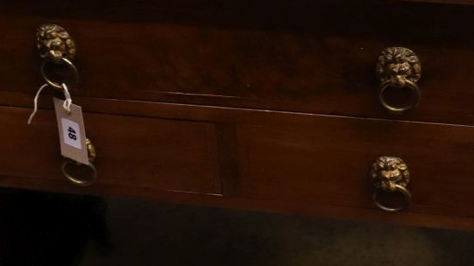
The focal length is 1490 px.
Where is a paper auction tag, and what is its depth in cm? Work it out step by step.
Pixel: (71, 132)
Opposite edges: (58, 97), (81, 164)
Size in pixels = sqrt((81 - 58)^2 + (164 - 97)^2) = 71 px
Real size ≈ 7.3 cm
Distance from the camera = focal length * real size / size in pixels = 1490 * 7.3 / 71 = 153.2 cm
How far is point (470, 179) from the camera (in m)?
1.468
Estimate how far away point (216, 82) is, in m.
1.460
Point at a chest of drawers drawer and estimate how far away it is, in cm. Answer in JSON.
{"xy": [240, 51], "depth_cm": 143.0}
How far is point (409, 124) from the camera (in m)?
1.445
